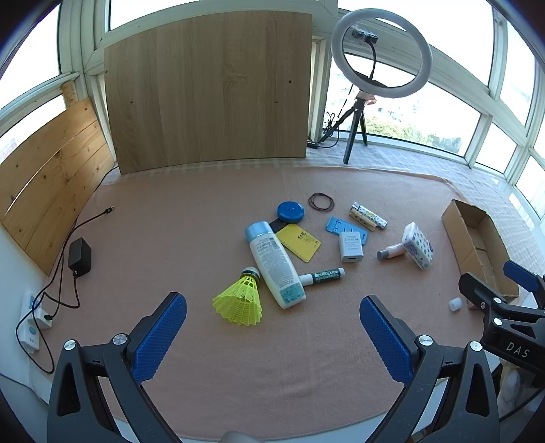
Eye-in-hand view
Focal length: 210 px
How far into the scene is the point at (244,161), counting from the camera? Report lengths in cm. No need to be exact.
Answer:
~52 centimeters
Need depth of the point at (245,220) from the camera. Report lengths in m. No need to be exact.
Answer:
~0.38 meters
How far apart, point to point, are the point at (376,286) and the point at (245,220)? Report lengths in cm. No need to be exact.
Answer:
~25 centimeters
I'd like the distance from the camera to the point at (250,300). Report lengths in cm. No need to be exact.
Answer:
~23 centimeters
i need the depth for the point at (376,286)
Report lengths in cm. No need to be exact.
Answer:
~30 centimeters
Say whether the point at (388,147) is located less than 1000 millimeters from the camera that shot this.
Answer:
yes
